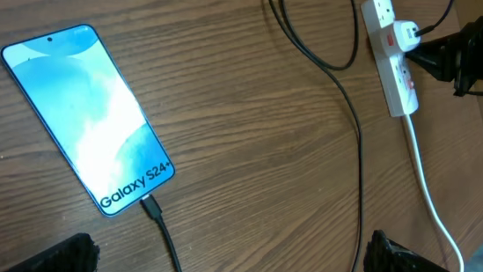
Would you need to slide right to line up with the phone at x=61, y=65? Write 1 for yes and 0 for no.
0
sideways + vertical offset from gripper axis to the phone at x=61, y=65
Shift 0.144m to the left and 0.030m up.
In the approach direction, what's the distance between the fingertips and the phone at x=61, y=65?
Roughly 0.171m ahead of the tips.
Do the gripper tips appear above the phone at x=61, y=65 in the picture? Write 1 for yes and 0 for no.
0.
